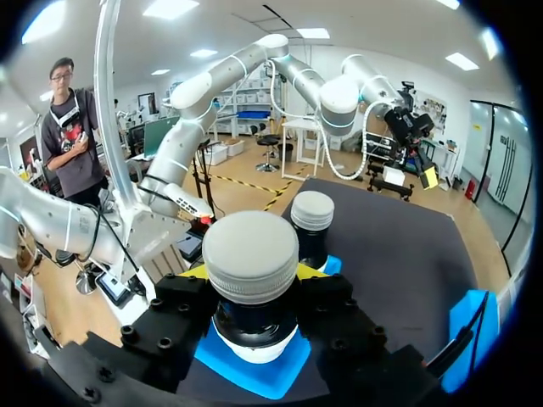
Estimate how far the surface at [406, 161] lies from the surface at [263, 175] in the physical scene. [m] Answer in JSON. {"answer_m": 2.98}
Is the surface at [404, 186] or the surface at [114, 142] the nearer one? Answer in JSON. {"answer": "surface at [114, 142]"}
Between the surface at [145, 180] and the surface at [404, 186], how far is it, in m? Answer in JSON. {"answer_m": 3.28}
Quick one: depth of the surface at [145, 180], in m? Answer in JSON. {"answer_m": 0.44}
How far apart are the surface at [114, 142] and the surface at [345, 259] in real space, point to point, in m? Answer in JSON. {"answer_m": 0.56}
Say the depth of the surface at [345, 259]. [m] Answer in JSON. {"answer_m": 0.34}
